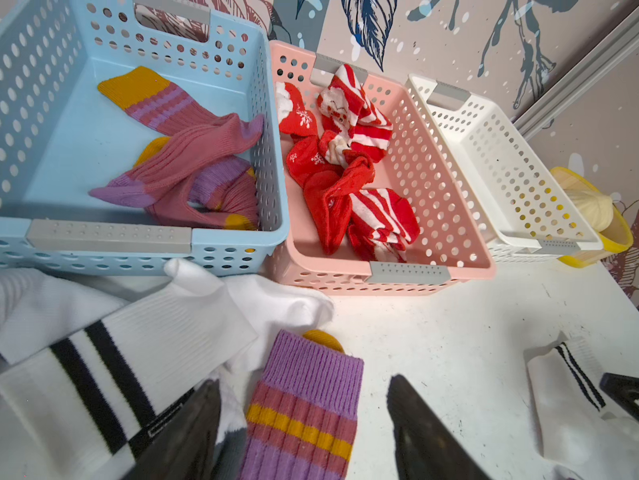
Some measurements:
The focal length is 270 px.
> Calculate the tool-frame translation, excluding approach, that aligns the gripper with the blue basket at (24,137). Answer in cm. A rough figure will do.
left: 23 centimetres; up: 5 centimetres
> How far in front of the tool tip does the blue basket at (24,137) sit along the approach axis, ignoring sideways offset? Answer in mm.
about 169 millimetres
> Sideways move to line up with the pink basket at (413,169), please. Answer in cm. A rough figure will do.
right: 15 centimetres
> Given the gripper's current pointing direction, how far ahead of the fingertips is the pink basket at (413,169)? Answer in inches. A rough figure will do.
about 12 inches
